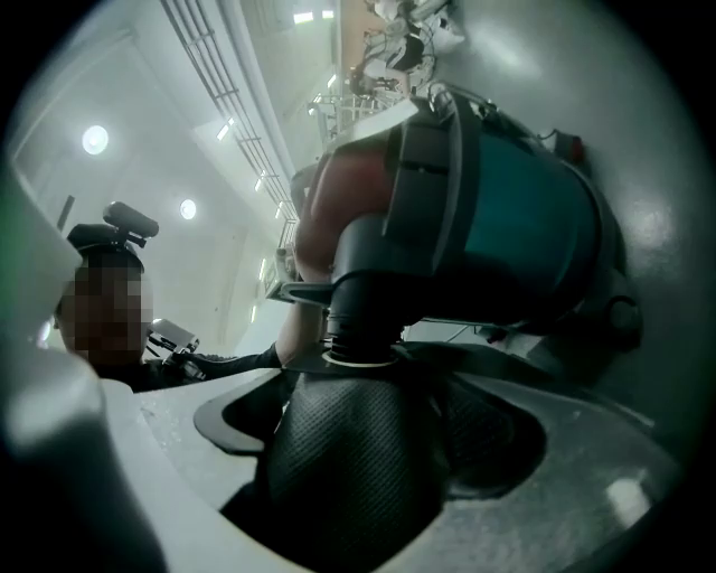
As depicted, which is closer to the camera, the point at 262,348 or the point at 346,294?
the point at 346,294

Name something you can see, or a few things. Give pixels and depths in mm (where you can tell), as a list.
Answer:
- black round inlet (361,309): 135 mm
- black textured dust bag (347,471)

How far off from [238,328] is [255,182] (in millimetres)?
6408

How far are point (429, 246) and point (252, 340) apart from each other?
5.020m

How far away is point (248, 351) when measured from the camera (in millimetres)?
3870

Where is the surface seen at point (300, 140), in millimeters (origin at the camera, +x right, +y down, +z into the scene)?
(-1516, -3764, 3381)

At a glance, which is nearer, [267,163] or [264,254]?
[267,163]

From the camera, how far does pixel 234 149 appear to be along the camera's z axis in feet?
12.669

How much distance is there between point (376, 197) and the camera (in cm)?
13.3

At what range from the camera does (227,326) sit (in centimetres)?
606.4

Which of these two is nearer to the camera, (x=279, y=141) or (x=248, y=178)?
(x=279, y=141)

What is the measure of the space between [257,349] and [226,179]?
5.452m

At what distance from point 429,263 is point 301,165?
207.56 inches

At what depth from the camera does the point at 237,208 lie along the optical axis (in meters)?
5.361

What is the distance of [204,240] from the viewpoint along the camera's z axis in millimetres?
4317

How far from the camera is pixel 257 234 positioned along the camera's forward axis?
7.018m

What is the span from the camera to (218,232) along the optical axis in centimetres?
483.6

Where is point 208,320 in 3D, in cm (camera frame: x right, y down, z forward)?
(-566.7, 123.5, 504.4)
